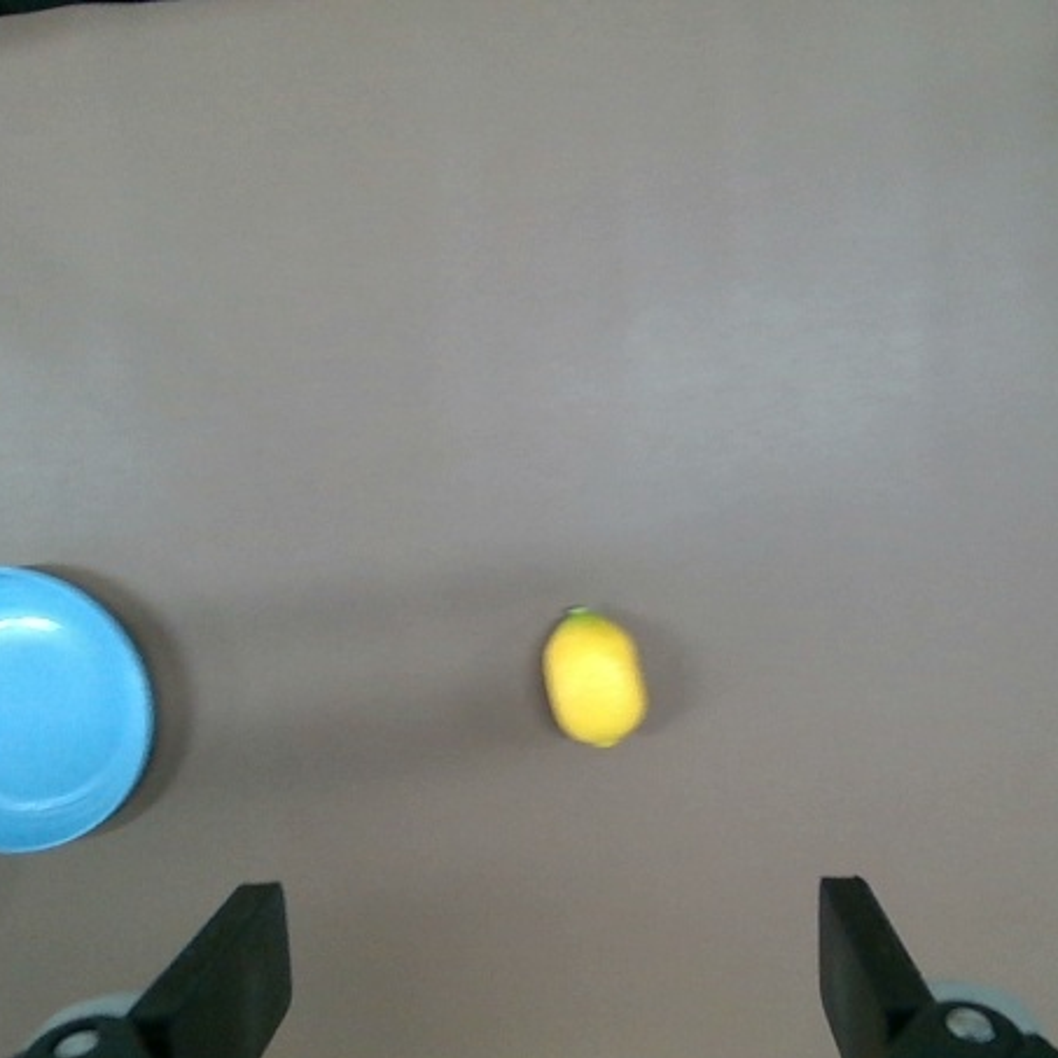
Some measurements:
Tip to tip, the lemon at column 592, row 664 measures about 9.3cm.
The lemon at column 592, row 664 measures 5.9cm across.
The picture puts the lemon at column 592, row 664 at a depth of 57.5cm.
